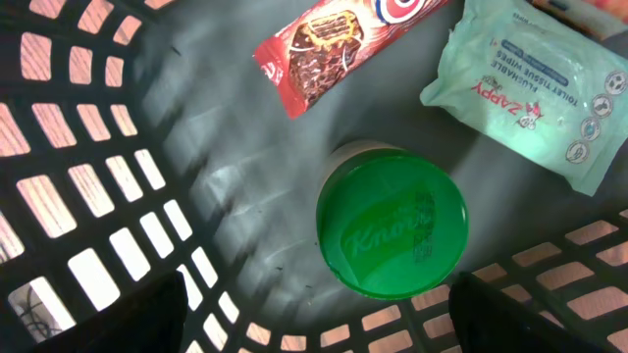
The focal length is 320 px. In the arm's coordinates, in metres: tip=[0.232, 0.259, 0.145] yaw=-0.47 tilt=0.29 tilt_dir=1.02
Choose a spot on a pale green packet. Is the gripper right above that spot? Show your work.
Pale green packet: pixel (531, 83)
Going straight down, the gripper lands at: (311, 235)
Gap right in the image ≈ 0.128 m
Gap up in the image ≈ 0.073 m
Image right, in the arm's axes = (cos(yaw), sin(yaw)) = (cos(-0.47), sin(-0.47)) = (0.892, -0.453)
Image up, in the arm's axes = (-sin(yaw), cos(yaw)) = (0.453, 0.892)
Move = gap right · image right + gap up · image up = 0.128 · (0.892, -0.453) + 0.073 · (0.453, 0.892) = (0.147, 0.007) m
Goal = tip + move = (0.232, 0.259) + (0.147, 0.007) = (0.379, 0.266) m
Length of the move = √(0.147² + 0.007²) = 0.147 m
Lined up (within 0.02 m)? 0.147 ≥ 0.02, so no
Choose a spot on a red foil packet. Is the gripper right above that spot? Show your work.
Red foil packet: pixel (345, 28)
Going straight down, the gripper lands at: (311, 235)
Gap right in the image ≈ 0.019 m
Gap up in the image ≈ 0.103 m
Image right, in the arm's axes = (cos(yaw), sin(yaw)) = (cos(-0.47), sin(-0.47)) = (0.892, -0.453)
Image up, in the arm's axes = (-sin(yaw), cos(yaw)) = (0.453, 0.892)
Move = gap right · image right + gap up · image up = 0.019 · (0.892, -0.453) + 0.103 · (0.453, 0.892) = (0.064, 0.083) m
Goal = tip + move = (0.232, 0.259) + (0.064, 0.083) = (0.296, 0.342) m
Length of the move = √(0.064² + 0.083²) = 0.105 m
Lined up (within 0.02 m)? 0.105 ≥ 0.02, so no
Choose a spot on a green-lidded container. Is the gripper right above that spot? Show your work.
Green-lidded container: pixel (391, 210)
Going straight down, the gripper lands at: (311, 235)
Gap right in the image ≈ 0.034 m
Gap up in the image ≈ 0.012 m
Image right, in the arm's axes = (cos(yaw), sin(yaw)) = (cos(-0.47), sin(-0.47)) = (0.892, -0.453)
Image up, in the arm's axes = (-sin(yaw), cos(yaw)) = (0.453, 0.892)
Move = gap right · image right + gap up · image up = 0.034 · (0.892, -0.453) + 0.012 · (0.453, 0.892) = (0.036, -0.005) m
Goal = tip + move = (0.232, 0.259) + (0.036, -0.005) = (0.268, 0.254) m
Length of the move = √(0.036² + (-0.005)²) = 0.036 m
Lined up (within 0.02 m)? 0.036 ≥ 0.02, so no
